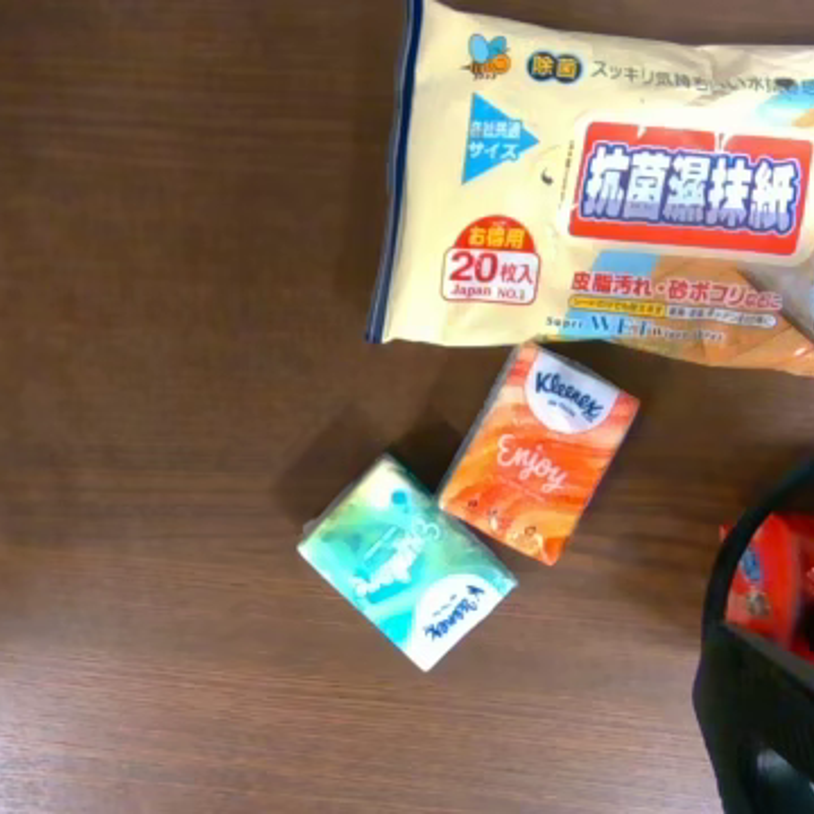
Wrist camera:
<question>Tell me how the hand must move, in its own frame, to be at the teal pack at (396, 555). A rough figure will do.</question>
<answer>The gripper should go 1 inch right, 4 inches down and 7 inches forward.</answer>
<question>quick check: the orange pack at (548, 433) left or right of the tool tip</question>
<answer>The answer is right.</answer>
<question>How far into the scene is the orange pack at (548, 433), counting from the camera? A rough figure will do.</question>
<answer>Somewhere near 11 inches.</answer>
